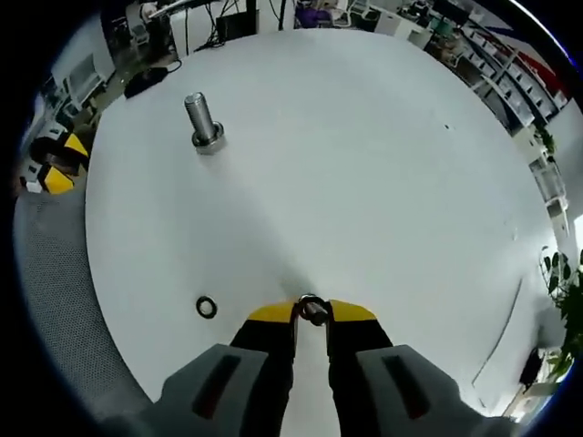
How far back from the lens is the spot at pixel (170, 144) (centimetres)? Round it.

The camera is 18 centimetres from the spot at pixel (170, 144).

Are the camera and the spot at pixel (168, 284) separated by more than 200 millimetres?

Nope

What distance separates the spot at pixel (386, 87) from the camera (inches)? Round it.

10 inches from the camera.

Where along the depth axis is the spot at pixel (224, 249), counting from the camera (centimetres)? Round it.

15 centimetres or so.

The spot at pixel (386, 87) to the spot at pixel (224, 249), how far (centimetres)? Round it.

Roughly 36 centimetres in a straight line.

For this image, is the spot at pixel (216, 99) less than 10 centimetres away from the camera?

Nope

